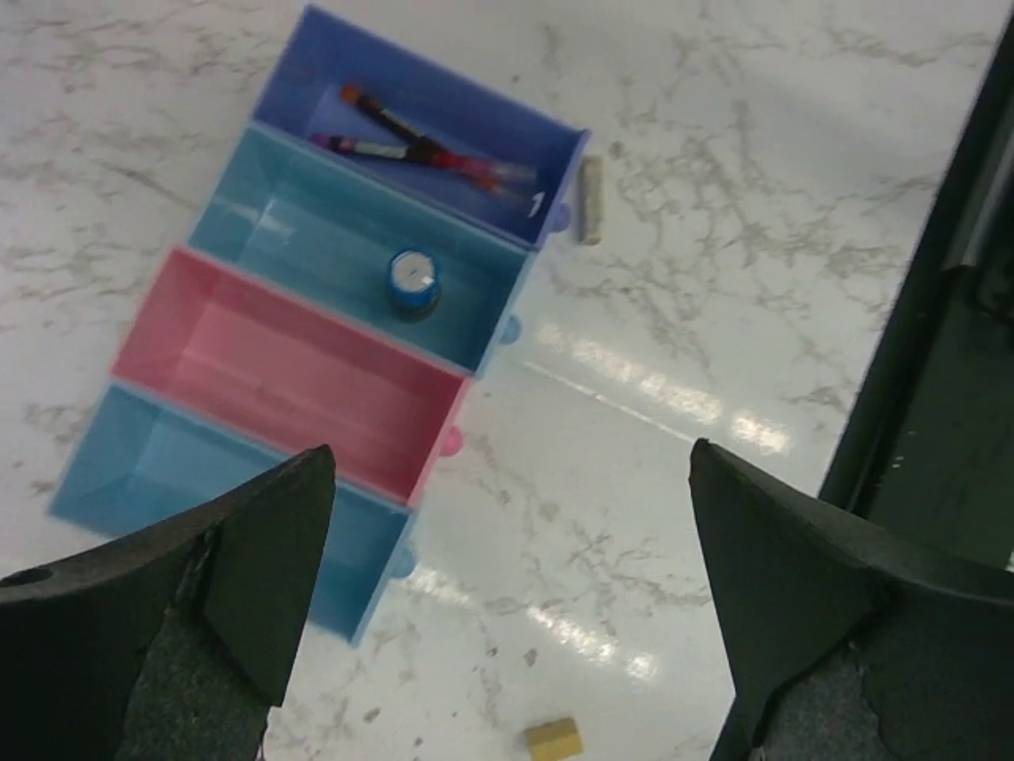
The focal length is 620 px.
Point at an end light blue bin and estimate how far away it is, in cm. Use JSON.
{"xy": [159, 468], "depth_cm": 36.9}
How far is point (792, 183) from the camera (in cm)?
43.7
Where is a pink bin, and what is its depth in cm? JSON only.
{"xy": [287, 373], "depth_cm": 38.3}
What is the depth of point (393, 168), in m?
0.395
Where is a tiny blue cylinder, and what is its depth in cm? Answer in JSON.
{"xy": [412, 279], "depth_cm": 33.1}
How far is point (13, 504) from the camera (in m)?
0.361
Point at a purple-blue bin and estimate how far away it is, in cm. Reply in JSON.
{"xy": [460, 119], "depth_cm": 37.9}
